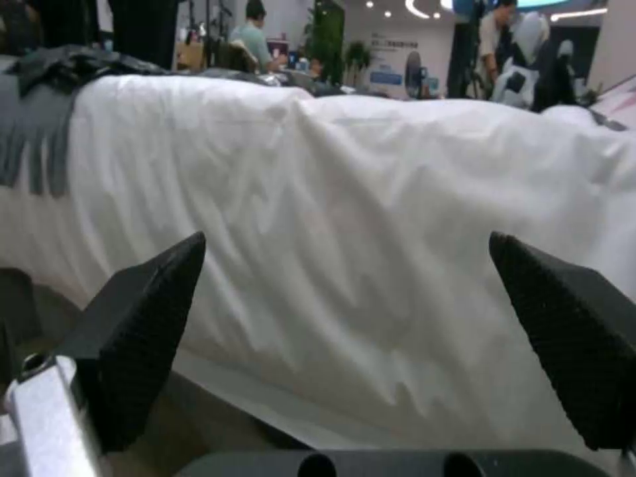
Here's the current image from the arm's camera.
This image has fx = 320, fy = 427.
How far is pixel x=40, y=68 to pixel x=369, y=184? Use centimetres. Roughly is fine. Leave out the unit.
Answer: 60
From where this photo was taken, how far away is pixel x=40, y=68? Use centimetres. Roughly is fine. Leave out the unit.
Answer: 55
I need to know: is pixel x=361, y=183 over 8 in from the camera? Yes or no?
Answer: yes
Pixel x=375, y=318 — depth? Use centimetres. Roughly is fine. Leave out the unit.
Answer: 31
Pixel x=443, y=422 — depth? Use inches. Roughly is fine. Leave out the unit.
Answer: 11
